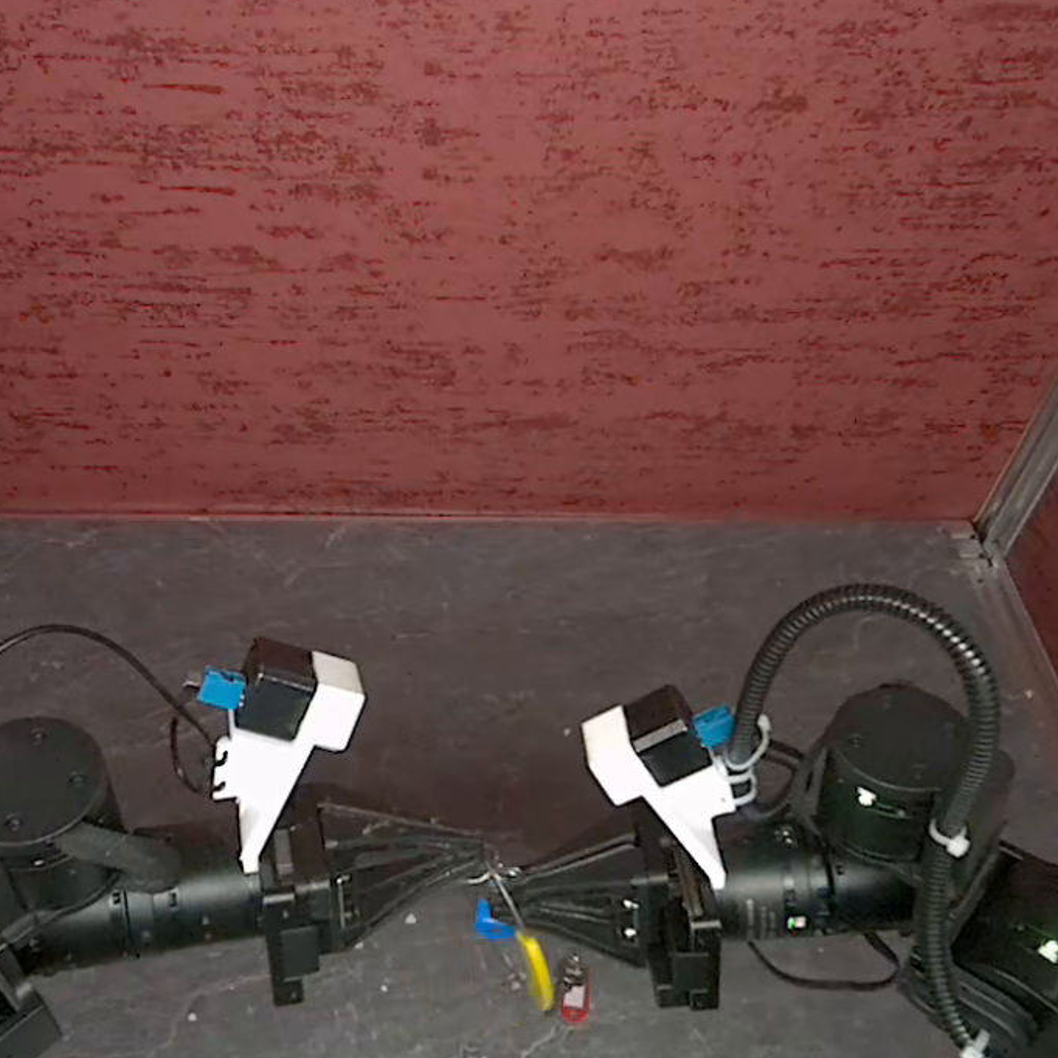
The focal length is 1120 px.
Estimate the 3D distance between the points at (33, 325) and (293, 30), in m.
0.385
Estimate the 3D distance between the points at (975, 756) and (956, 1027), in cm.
11.3
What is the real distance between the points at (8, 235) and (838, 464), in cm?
86.2
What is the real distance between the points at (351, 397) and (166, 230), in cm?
24.1
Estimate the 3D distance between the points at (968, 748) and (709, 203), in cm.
66.4
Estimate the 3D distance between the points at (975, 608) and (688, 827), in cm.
83.7
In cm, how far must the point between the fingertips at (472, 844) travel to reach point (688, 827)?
9.7
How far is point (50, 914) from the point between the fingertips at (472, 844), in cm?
18.7
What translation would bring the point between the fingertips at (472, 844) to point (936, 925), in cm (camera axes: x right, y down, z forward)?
19.9, 2.9, -3.2
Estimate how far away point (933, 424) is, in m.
1.174
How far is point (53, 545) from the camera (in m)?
1.219
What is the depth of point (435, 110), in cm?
90.4
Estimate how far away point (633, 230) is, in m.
0.991
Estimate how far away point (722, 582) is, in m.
1.195
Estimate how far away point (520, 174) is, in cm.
95.1
